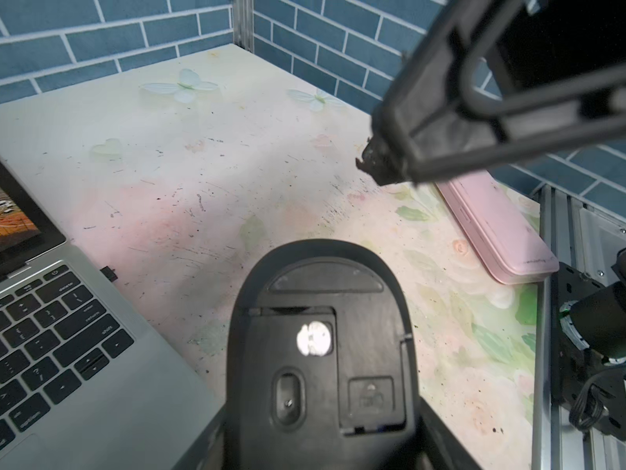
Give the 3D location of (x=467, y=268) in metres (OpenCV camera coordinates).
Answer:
(0.198, 0.041, 0.325)

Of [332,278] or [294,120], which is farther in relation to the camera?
[294,120]

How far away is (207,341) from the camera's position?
0.22 meters

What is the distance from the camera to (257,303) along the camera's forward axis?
0.222 ft

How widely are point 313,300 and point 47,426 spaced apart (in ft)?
0.73

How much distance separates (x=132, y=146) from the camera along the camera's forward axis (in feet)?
1.16

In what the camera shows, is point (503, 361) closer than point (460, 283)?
Yes

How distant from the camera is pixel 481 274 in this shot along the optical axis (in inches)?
12.67

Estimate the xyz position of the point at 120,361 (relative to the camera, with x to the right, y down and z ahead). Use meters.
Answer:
(-0.145, 0.090, 0.201)

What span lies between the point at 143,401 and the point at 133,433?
0.72 inches

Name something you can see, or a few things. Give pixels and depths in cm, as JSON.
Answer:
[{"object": "flat pink case", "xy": [492, 228], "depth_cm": 33.7}, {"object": "mouse", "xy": [318, 346], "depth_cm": 6.4}]

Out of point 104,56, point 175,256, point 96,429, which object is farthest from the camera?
point 104,56

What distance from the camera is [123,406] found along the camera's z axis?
184 millimetres

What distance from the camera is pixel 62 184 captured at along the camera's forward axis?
11.70 inches

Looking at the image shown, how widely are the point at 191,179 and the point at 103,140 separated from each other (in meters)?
0.12

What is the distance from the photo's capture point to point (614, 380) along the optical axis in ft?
0.81

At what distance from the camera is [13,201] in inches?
8.37

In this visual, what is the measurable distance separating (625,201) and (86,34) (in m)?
0.90
